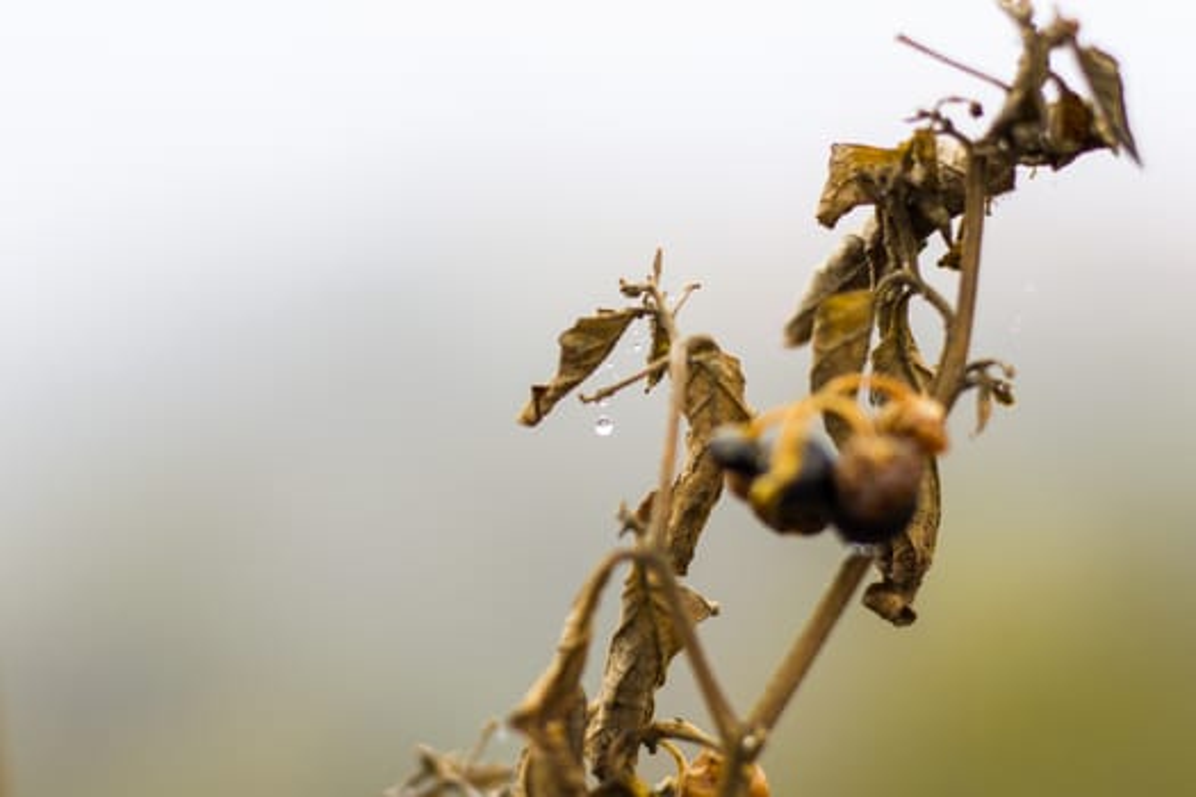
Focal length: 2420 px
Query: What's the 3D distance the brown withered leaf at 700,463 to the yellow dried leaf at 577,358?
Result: 14 millimetres
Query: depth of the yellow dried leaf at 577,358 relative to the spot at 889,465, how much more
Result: 42 millimetres
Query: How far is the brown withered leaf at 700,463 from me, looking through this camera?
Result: 213 millimetres
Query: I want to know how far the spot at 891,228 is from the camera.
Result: 206 millimetres
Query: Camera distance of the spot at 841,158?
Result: 212 millimetres
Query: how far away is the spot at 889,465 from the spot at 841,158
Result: 48 millimetres
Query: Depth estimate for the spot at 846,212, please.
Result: 216 millimetres
